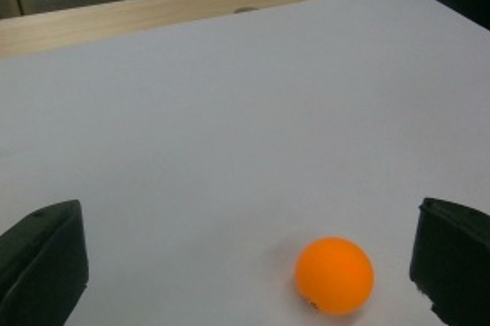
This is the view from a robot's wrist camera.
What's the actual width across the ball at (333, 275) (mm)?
About 39 millimeters
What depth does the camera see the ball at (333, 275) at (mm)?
About 181 millimeters
